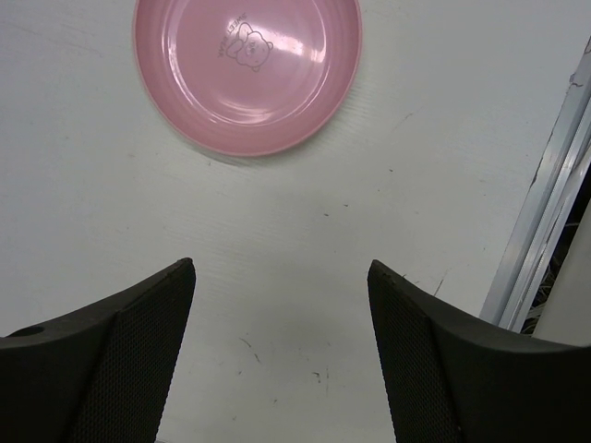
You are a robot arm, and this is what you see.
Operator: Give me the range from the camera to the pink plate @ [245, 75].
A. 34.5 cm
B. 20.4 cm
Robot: A. 34.5 cm
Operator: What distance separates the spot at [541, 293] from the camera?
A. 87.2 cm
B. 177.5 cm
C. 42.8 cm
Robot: C. 42.8 cm
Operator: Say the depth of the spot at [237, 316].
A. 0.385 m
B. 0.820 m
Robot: A. 0.385 m
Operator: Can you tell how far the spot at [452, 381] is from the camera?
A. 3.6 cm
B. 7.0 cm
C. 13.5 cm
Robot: B. 7.0 cm
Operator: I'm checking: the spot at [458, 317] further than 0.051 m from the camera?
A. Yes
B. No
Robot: A. Yes
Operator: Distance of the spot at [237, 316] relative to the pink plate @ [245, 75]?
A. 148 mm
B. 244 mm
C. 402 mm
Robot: B. 244 mm
